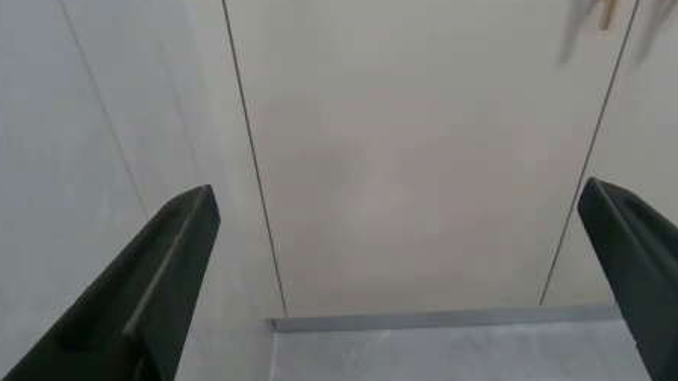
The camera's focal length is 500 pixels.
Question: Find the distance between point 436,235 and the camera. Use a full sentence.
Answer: The camera's distance to point 436,235 comes out to 65.0 centimetres.

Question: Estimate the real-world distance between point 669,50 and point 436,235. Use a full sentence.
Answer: The estimated distance from point 436,235 to point 669,50 is 33.3 centimetres.

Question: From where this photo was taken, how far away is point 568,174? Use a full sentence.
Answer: Seen from the camera, point 568,174 lies at a depth of 59.1 centimetres.

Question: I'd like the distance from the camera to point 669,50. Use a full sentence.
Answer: Point 669,50 lies at roughly 49.4 centimetres from the camera.

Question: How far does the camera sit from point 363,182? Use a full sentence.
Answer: Looking through the camera, point 363,182 is about 59.6 centimetres away.

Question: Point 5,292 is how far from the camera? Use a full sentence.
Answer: Point 5,292 sits 20.9 centimetres from the camera.

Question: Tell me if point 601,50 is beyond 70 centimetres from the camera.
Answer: nope

